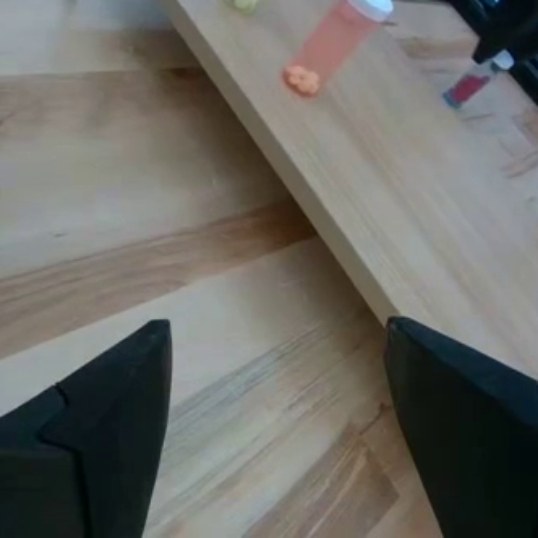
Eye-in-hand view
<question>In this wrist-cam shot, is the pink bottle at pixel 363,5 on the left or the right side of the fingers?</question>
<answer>right</answer>
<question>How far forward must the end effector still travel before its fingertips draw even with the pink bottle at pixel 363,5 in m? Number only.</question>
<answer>0.178</answer>
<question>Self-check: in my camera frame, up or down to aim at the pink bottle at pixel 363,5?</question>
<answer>up</answer>
